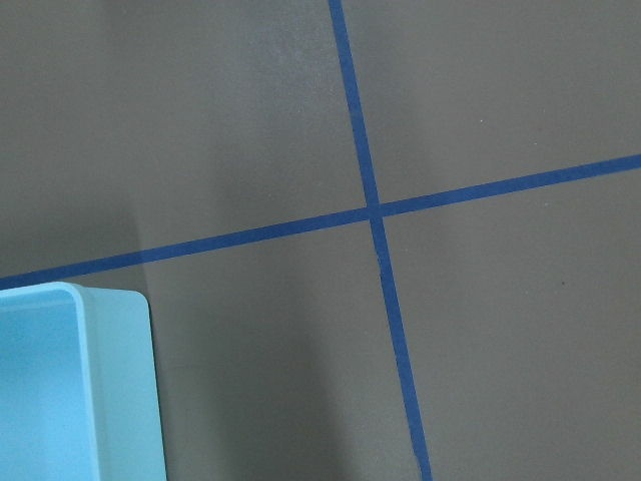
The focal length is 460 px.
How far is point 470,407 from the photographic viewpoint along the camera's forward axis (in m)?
0.350

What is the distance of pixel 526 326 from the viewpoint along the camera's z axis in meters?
0.352

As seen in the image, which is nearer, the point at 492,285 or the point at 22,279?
the point at 492,285

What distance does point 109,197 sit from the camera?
379 mm

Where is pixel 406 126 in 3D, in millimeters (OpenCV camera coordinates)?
(68, -89, 368)

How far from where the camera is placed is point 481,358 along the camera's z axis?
0.352 meters

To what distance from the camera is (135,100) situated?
1.258 feet

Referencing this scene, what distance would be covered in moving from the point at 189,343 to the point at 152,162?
0.150 m

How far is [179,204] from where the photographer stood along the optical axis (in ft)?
1.230

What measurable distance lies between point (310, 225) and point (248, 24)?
0.175 meters

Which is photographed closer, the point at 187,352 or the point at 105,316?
the point at 105,316

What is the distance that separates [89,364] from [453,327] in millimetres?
251

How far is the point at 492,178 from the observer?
36.1cm

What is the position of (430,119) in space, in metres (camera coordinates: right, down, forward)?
(0.087, -0.095, 0.367)

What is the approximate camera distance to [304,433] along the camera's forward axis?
1.170 feet

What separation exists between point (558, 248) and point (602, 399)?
11.7 centimetres

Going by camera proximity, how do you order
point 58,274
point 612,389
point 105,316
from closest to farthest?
point 105,316
point 612,389
point 58,274

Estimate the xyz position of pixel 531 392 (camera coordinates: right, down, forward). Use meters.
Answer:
(0.159, 0.116, 0.348)

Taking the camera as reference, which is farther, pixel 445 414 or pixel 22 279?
pixel 22 279

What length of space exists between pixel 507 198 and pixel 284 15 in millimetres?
233

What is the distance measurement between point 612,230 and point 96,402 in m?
0.377

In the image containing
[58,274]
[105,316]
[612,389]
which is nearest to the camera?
[105,316]

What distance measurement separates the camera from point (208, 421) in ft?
1.187
